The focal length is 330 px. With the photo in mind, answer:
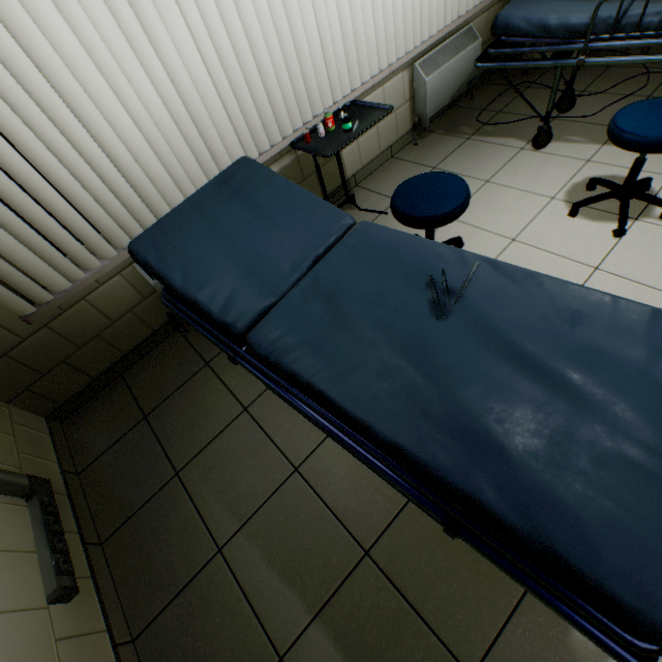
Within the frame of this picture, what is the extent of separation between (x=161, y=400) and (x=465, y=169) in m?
2.97

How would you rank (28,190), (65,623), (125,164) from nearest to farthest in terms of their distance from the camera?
(65,623)
(28,190)
(125,164)

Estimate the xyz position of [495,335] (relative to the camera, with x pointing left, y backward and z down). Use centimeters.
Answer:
(-49, -98, 1)

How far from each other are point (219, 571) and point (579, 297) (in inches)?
71.8

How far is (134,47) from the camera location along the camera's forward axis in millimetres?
1556

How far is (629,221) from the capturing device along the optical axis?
6.82ft

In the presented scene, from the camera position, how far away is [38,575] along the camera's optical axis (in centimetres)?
136

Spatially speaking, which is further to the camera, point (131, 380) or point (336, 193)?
point (336, 193)

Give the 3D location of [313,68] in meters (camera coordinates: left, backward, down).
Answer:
(0.11, -2.18, -1.72)

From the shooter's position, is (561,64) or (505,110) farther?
(505,110)

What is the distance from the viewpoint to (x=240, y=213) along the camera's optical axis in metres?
1.48

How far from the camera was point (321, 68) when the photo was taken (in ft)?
7.19

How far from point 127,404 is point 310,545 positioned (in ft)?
5.10

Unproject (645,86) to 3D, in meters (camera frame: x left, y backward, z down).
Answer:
(-2.70, -2.84, -2.10)

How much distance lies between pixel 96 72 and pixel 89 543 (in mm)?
2257

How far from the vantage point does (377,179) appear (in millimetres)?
3037

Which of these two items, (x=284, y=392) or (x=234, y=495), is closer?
(x=284, y=392)

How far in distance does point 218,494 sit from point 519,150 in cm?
337

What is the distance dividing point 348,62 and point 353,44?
0.10 metres

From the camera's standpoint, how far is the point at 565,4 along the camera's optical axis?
6.89 ft

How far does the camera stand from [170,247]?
141cm

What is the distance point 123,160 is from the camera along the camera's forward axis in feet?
5.68

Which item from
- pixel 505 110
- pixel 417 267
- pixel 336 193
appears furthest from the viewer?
pixel 505 110
